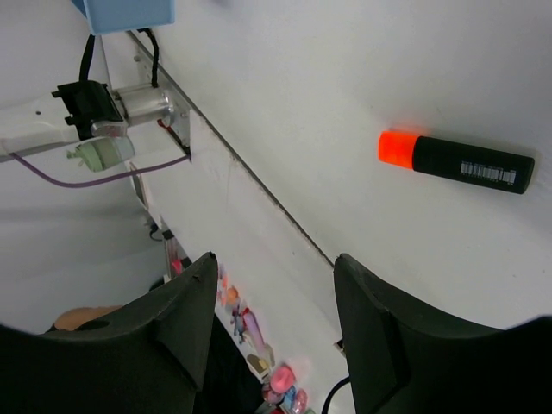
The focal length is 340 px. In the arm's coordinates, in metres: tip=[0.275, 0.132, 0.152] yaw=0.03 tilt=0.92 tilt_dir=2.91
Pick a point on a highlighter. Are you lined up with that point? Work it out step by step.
Highlighter: pixel (498, 170)
Going straight down, the gripper lands at: (456, 156)
Offset right in the picture ≈ 0.027 m
Offset up in the picture ≈ 0.000 m
Picture right, in the arm's axes = (cos(yaw), sin(yaw)) = (cos(0.03), sin(0.03)) = (1.000, 0.030)
Picture up, in the arm's axes = (-sin(yaw), cos(yaw)) = (-0.030, 1.000)
Move = offset right × picture right + offset up × picture up = 0.027 × (1.000, 0.030) + 0.000 × (-0.030, 1.000) = (0.027, 0.001) m
Goal = tip + move = (0.275, 0.132) + (0.027, 0.001) = (0.302, 0.133) m
Distance to move = √(0.027² + 0.001²) = 0.027 m
Lined up (within 0.02 m)? 0.027 ≥ 0.02, so no
